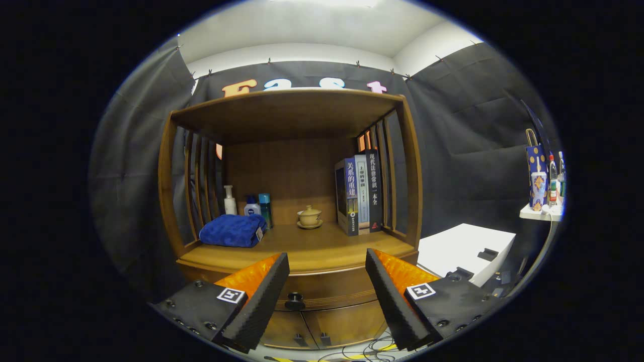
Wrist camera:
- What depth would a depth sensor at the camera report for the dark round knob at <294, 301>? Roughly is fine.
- 244 millimeters.
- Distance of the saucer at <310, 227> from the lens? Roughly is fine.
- 545 millimeters.
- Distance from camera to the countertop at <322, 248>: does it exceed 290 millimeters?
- Yes.
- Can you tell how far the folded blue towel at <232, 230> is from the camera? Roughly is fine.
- 376 millimeters.
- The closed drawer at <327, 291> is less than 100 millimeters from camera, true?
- No.
